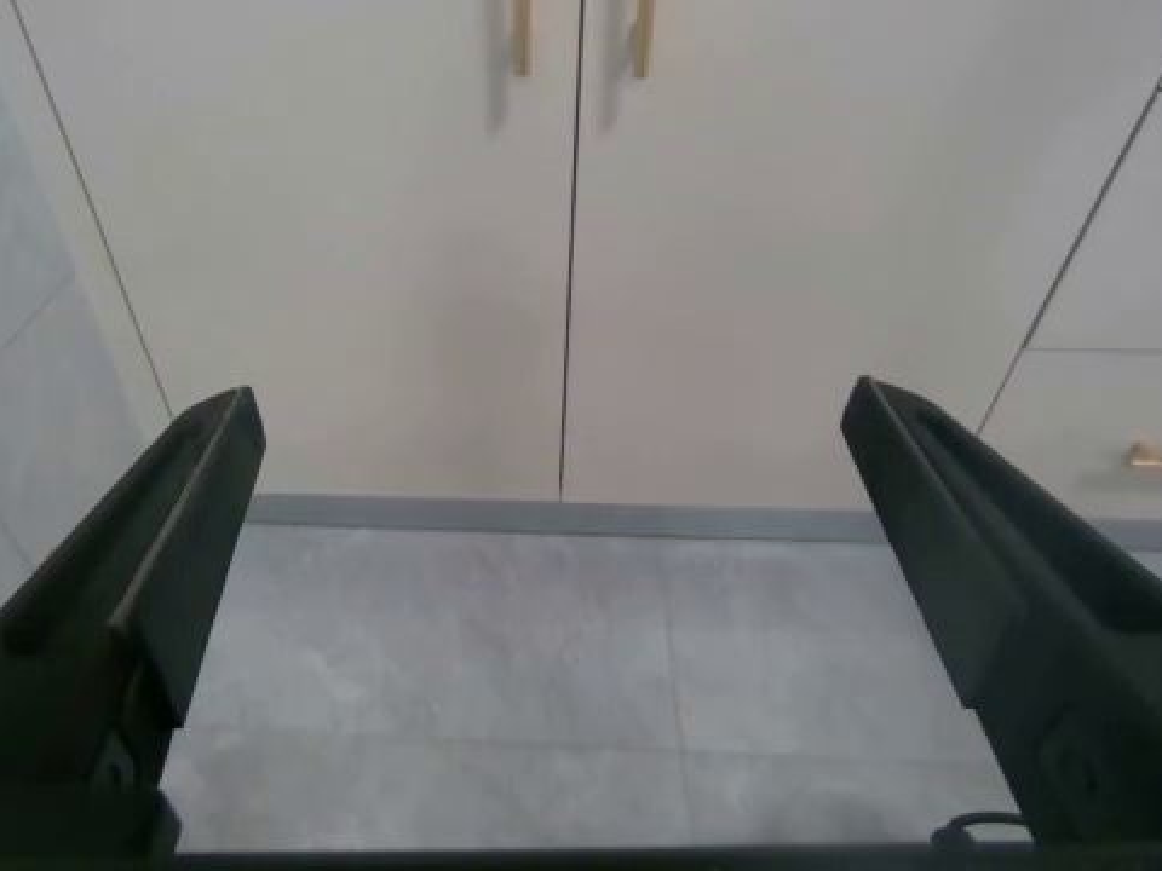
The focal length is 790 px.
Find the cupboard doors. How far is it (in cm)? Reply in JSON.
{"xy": [332, 243], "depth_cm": 68.4}
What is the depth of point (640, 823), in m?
0.761
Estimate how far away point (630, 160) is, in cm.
62.4
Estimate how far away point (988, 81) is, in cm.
56.7
